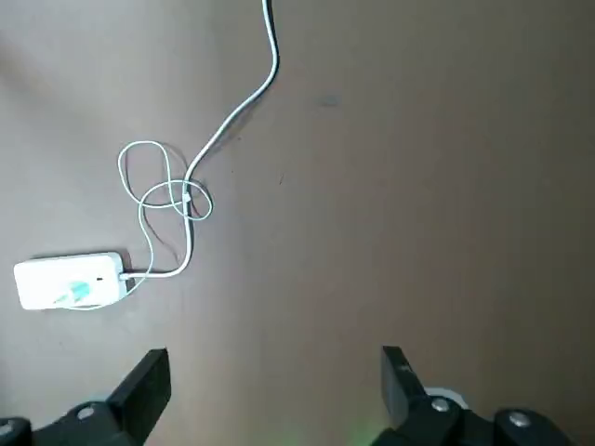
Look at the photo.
The true width of the phone charger is 0.092 m.
Tip to tip, the phone charger measures about 0.187 m.
